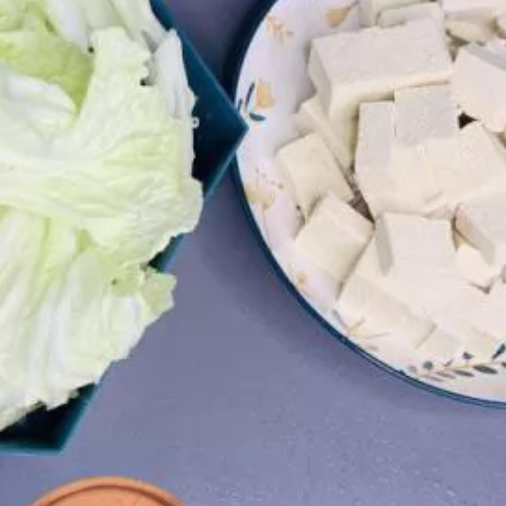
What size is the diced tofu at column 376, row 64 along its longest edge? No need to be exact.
6 centimetres

